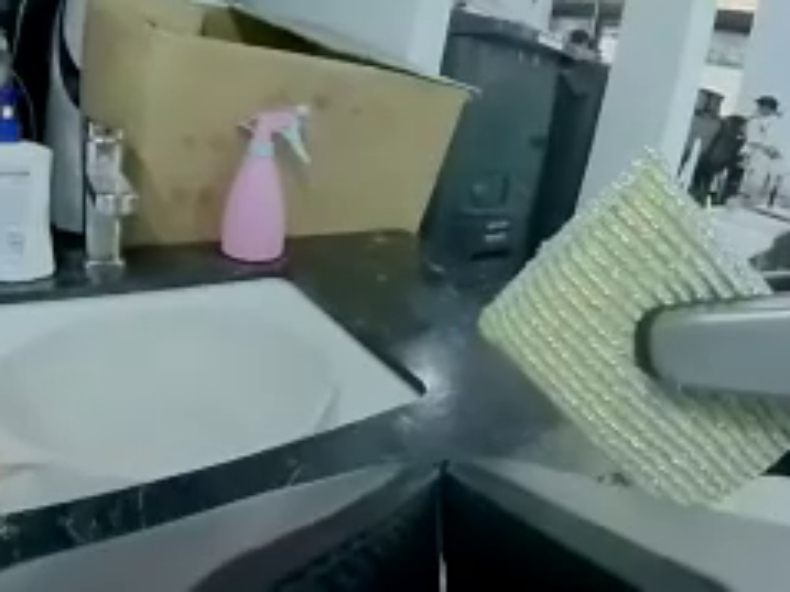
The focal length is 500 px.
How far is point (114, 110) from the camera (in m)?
0.610
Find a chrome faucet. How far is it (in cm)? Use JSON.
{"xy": [107, 196], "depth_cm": 43.7}
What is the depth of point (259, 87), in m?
0.627
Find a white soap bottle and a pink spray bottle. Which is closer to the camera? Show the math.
White soap bottle: pixel (4, 167), depth ~ 41.8 cm
Pink spray bottle: pixel (256, 219), depth ~ 64.1 cm
Comparison: 41.8 < 64.1
Closer to the camera: white soap bottle
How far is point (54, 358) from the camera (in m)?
0.413
